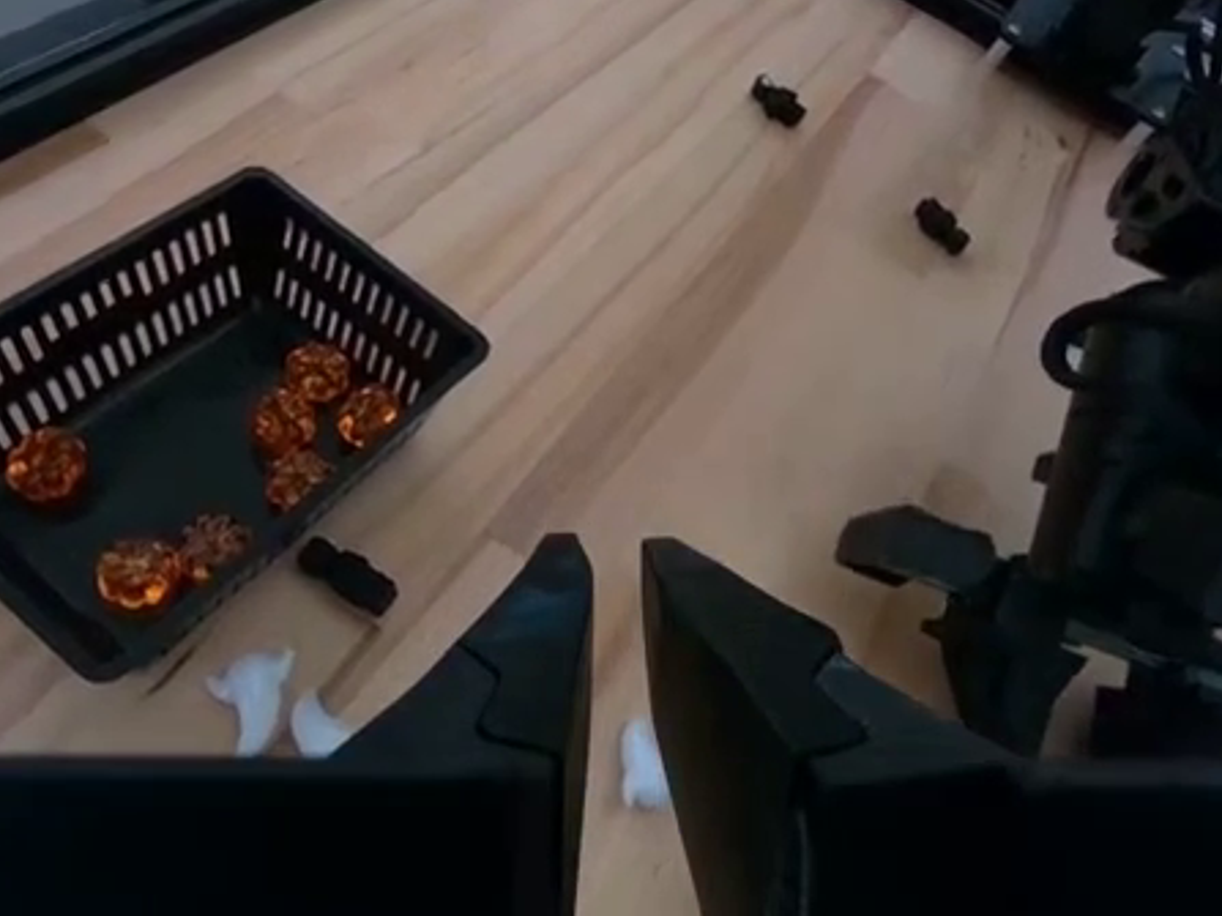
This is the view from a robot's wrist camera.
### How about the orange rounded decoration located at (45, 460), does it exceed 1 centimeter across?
Yes

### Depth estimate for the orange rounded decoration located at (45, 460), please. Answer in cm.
28.2 centimeters

